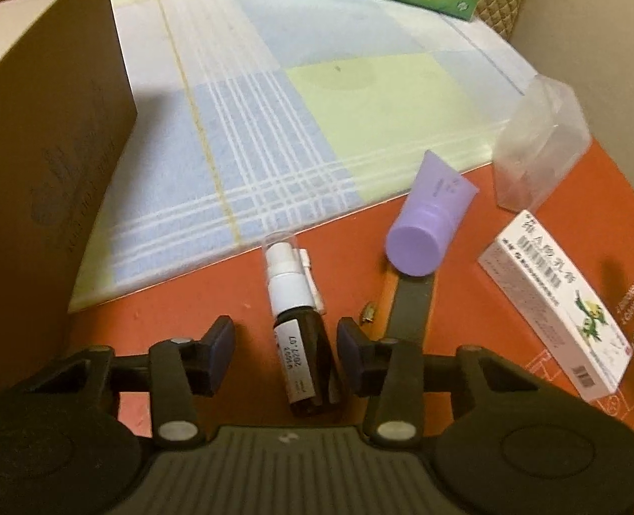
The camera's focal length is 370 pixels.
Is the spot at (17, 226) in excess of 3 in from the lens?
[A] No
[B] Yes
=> B
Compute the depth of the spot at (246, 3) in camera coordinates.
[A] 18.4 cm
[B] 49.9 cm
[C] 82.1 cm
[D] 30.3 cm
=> D
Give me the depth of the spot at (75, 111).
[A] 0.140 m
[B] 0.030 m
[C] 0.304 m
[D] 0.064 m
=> A
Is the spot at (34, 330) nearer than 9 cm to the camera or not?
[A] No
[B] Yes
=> A
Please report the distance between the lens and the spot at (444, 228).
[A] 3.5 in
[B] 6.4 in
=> B
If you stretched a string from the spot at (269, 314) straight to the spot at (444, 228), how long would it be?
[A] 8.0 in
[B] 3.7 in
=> B
